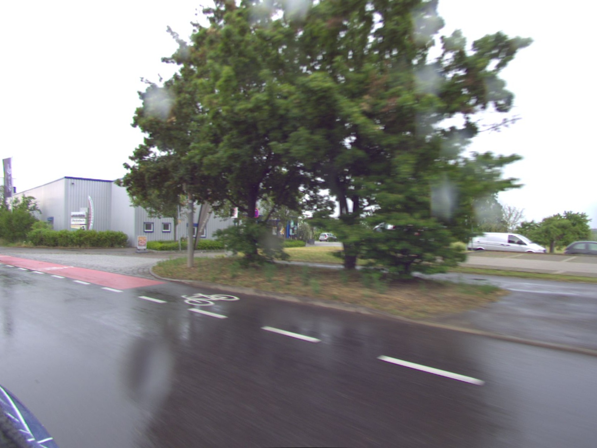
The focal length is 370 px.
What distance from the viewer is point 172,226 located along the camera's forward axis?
33734mm

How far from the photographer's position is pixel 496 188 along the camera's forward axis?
274 inches

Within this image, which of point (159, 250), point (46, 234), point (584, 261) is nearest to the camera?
point (584, 261)

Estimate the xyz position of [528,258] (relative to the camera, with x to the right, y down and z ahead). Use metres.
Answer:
(12.40, 1.81, 19.68)

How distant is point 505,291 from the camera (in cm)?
775

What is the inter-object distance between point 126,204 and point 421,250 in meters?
30.2

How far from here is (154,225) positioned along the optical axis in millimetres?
32623

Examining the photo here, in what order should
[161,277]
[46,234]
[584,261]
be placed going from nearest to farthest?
1. [161,277]
2. [584,261]
3. [46,234]

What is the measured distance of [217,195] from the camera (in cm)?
1353

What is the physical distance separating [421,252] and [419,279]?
0.59 meters

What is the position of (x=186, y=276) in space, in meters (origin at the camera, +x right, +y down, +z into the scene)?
(-3.08, 1.39, 10.35)

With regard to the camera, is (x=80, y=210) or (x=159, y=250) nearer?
(x=159, y=250)

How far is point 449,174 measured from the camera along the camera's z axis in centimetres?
738

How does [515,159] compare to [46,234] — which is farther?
[46,234]

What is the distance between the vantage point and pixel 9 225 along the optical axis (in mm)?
30375

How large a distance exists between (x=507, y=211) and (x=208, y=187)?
8051mm

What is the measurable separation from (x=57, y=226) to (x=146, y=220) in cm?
928

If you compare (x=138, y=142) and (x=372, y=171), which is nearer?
(x=372, y=171)

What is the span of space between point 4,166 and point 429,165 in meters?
39.6

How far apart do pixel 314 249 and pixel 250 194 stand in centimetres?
807

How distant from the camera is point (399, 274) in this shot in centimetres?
779

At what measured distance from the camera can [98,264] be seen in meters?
15.4

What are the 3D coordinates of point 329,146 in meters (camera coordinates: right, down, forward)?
(0.60, -1.45, 7.12)
